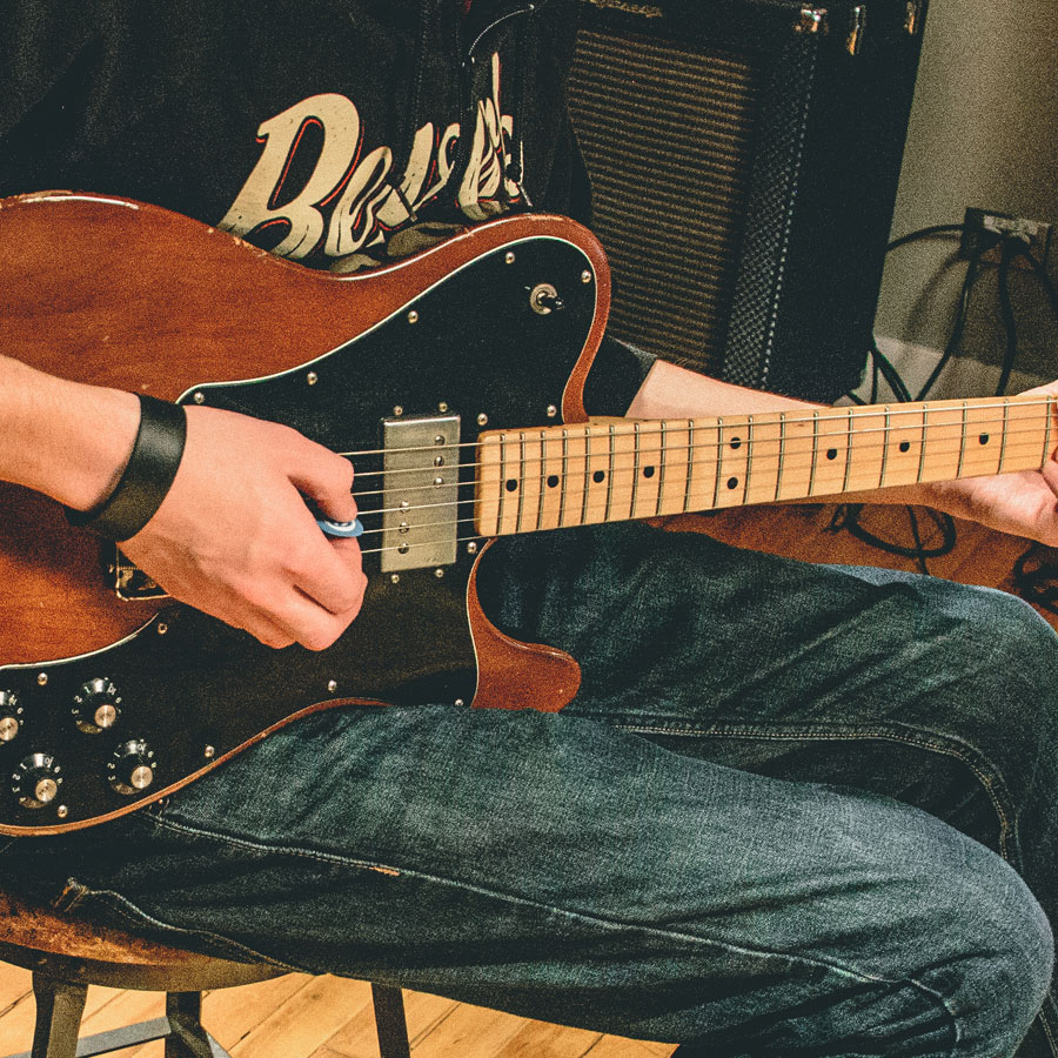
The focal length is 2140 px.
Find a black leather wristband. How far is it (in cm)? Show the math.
Position in the image: (141, 473)
Edges: (106, 537), (179, 406)
Size in the image = √((179 − 106)² + (537 − 406)²) = 150 px
Actual size ≈ 8.0 cm
Depth = focal length × actual size ÷ size in the image = 2140 × 8.0 ÷ 150 = 114.1 cm
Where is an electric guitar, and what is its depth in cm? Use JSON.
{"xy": [429, 453], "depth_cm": 127.5}
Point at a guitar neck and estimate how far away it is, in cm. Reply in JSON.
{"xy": [774, 454], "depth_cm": 138.2}
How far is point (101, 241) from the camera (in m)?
1.158
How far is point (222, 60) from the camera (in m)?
1.244
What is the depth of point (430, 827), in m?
1.191
